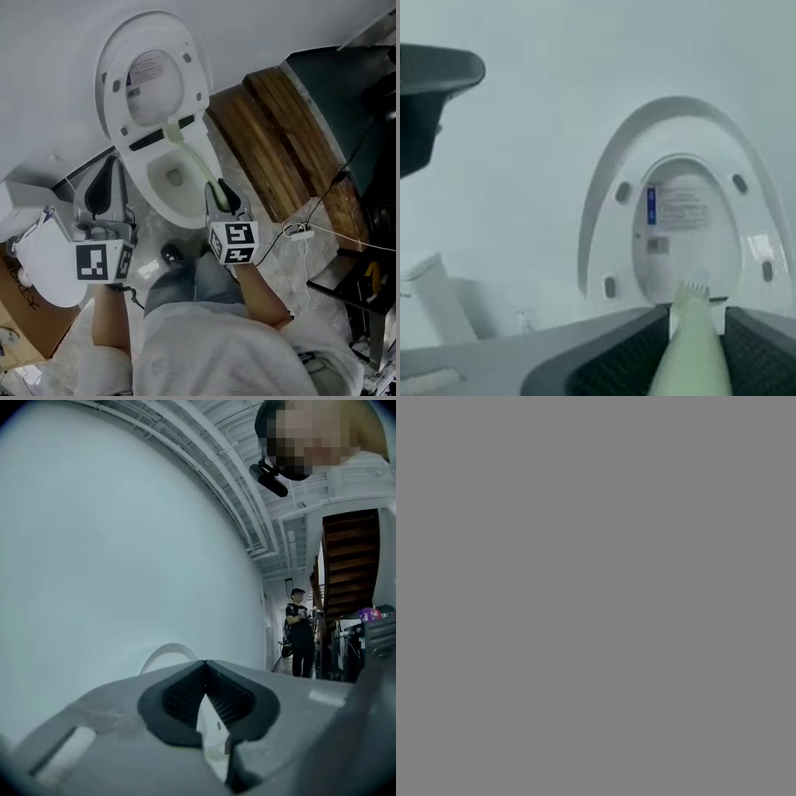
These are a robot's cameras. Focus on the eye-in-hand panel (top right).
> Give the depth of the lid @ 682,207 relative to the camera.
Maybe 48.8 centimetres.
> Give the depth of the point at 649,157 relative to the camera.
Maybe 46.7 centimetres.
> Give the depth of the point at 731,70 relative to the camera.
Maybe 45.3 centimetres.
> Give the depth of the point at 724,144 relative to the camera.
Maybe 44.1 centimetres.
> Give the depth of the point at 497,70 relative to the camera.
Maybe 59.6 centimetres.
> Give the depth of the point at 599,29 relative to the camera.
Maybe 51.3 centimetres.
